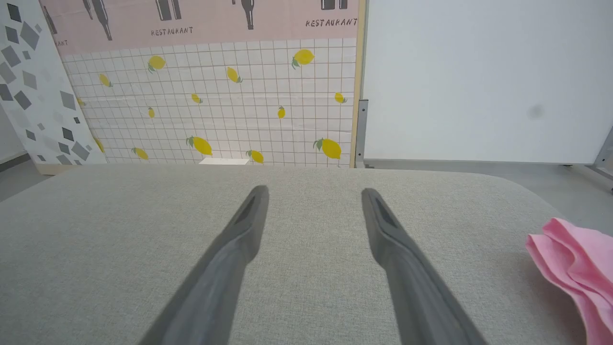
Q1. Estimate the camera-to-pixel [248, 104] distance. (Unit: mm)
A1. Somewhere near 973 mm.

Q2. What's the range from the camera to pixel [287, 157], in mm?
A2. About 1069 mm.

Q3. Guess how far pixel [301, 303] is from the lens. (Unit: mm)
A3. Looks like 235 mm.

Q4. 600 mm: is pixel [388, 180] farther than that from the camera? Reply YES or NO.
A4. NO

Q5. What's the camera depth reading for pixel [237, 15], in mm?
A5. 821 mm.

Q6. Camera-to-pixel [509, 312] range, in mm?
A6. Estimated at 217 mm.

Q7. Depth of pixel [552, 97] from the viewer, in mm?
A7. About 961 mm from the camera.

